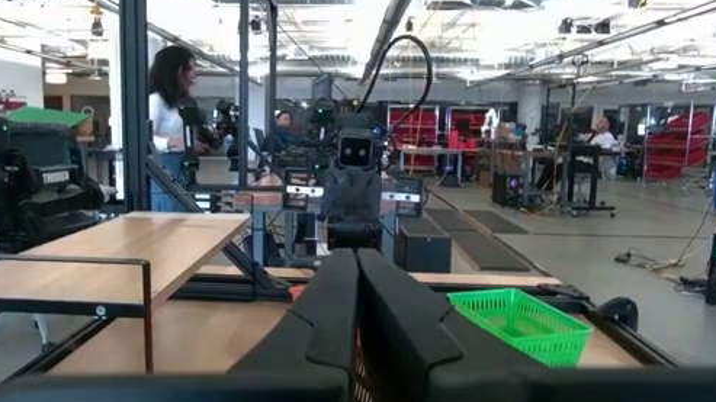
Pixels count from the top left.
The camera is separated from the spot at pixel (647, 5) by 498 centimeters.
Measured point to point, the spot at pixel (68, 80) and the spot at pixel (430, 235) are 423 centimeters apart.
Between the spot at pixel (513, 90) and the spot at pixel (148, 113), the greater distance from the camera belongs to the spot at pixel (513, 90).
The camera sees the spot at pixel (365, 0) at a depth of 458 centimeters.
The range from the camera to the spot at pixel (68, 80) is 466 centimeters.
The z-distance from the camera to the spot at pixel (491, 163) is 593 centimeters.
